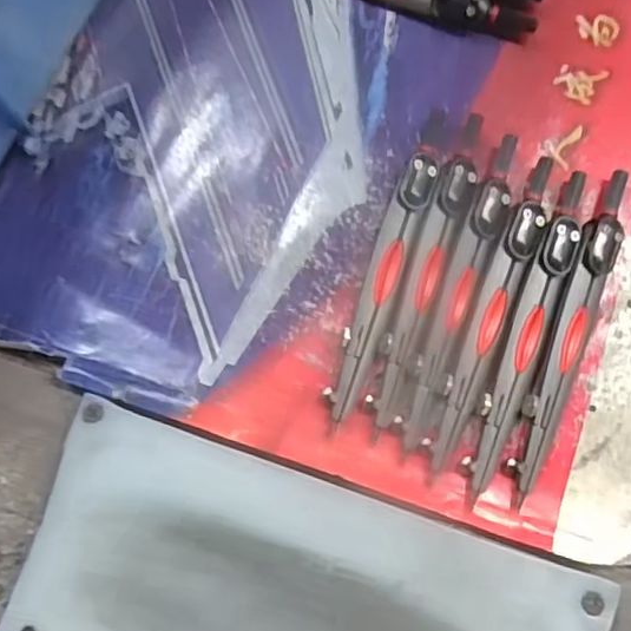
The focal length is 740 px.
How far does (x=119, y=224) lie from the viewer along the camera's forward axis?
11.66 inches

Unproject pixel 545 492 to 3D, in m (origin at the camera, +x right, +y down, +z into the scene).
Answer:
(0.083, 0.064, 0.261)

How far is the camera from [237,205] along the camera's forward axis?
0.966 ft

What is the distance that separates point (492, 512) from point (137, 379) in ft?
0.45

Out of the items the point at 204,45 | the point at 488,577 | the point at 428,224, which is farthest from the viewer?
the point at 204,45

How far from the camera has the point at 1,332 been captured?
28.7 cm

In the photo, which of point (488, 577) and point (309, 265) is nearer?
point (488, 577)

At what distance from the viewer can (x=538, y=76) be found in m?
0.30

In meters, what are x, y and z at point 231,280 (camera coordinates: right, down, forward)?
(-0.032, -0.014, 0.287)

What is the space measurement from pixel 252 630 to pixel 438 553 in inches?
2.70

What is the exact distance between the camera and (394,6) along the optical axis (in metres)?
0.31

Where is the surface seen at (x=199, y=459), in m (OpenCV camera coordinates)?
(-0.041, 0.052, 0.268)

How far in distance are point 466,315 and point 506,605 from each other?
10.2 cm

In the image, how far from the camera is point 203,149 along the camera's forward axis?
30.1 centimetres

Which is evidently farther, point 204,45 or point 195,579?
point 204,45

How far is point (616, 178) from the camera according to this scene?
11.06 inches

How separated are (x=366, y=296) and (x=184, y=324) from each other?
70mm

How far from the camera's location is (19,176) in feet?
0.99

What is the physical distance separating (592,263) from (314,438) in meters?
0.12

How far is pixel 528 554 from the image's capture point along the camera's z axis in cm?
25.6

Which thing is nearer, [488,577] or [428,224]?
[488,577]

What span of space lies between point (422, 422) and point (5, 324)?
163 mm

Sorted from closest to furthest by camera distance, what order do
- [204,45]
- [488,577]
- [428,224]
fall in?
[488,577], [428,224], [204,45]
